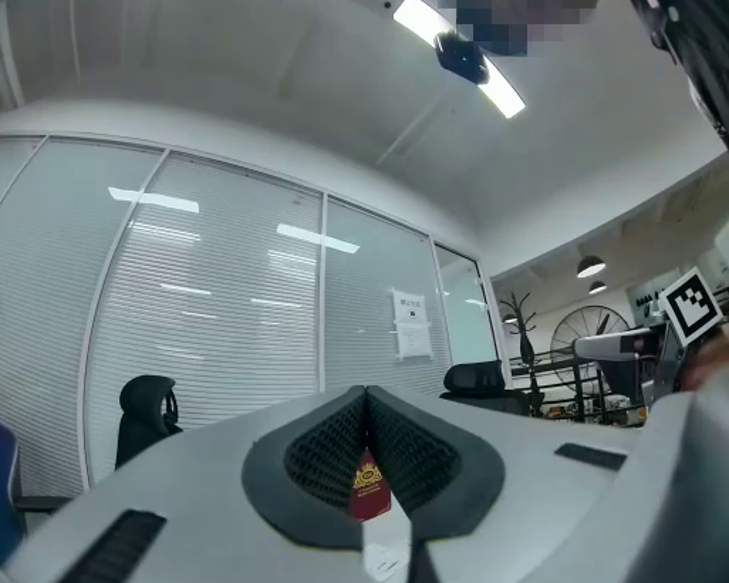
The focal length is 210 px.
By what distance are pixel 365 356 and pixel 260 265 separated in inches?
29.70

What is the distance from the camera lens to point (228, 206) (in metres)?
1.023

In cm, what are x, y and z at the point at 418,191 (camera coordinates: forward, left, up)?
(217.5, -59.2, 109.9)

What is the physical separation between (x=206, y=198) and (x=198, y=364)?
0.859m

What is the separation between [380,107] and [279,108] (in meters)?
1.007

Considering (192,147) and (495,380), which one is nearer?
(495,380)

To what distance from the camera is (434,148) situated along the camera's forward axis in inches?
87.71

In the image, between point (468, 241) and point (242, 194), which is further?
point (468, 241)

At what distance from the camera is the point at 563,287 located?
3279mm

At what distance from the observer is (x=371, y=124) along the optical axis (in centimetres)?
193.4

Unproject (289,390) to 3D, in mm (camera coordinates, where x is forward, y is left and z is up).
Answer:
(922, 348, -459)

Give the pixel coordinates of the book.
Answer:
[365,488]

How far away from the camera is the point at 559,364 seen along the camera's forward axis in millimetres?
1518

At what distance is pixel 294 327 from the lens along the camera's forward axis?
103.4 cm

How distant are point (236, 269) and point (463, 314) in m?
1.909

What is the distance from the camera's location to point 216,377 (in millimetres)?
774

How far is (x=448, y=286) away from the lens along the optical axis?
6.394 ft
